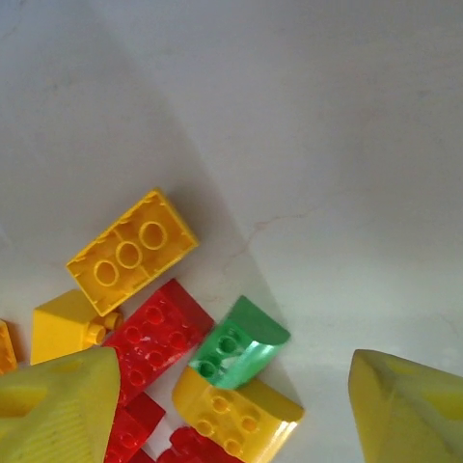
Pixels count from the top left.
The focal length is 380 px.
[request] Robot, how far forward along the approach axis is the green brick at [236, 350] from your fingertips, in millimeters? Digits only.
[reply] 51
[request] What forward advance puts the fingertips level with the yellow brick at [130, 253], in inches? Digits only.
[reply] 3.3
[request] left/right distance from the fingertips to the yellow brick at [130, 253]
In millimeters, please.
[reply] left: 48
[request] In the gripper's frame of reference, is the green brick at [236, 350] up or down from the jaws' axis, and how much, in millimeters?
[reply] down: 44
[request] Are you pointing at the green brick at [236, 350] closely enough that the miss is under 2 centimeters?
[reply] No
